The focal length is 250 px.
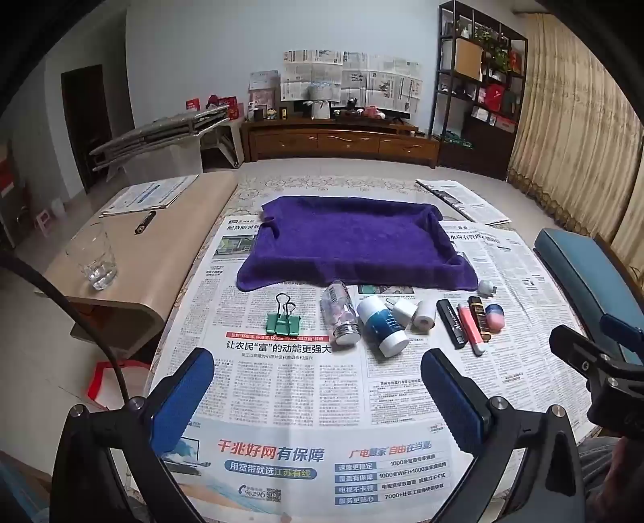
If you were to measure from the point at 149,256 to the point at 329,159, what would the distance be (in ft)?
6.732

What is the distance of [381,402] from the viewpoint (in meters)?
0.245

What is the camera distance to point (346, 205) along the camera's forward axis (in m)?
0.506

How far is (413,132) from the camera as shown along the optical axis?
198.1 cm

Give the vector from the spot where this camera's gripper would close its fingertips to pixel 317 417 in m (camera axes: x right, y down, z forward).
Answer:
(0.000, 0.111, 0.104)

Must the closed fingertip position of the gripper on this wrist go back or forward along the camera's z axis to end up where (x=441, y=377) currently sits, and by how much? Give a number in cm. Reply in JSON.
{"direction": "back", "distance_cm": 4.5}

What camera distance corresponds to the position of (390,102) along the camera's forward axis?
5.806ft

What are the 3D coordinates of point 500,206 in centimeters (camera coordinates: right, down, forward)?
(155.8, -63.0, 163.1)

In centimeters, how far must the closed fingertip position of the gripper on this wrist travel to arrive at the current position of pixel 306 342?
17.7

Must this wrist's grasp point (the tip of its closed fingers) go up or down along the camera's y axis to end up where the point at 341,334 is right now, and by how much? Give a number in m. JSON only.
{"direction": "down", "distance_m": 0.029}

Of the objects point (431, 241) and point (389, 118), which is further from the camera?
point (389, 118)

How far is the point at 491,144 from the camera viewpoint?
1911mm

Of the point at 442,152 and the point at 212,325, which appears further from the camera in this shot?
the point at 442,152

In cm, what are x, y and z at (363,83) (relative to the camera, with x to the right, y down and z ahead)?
(40.4, -175.2, 166.6)

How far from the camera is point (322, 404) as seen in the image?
245mm

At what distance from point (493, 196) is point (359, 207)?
6.819 ft

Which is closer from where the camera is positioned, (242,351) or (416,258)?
(242,351)

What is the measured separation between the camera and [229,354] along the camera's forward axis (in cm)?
28.6

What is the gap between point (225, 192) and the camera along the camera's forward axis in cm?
56.7

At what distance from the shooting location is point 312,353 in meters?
0.291

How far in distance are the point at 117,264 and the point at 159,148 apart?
1.210m

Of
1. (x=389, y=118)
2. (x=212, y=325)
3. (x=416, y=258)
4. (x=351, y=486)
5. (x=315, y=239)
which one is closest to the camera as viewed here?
(x=351, y=486)

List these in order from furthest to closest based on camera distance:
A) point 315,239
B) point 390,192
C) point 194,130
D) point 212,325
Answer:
point 194,130
point 390,192
point 315,239
point 212,325

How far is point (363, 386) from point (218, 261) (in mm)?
312

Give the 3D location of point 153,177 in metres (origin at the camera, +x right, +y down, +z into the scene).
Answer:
(-1.102, -0.687, 1.287)

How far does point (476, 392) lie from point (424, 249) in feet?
1.325

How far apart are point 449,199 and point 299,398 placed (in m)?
0.637
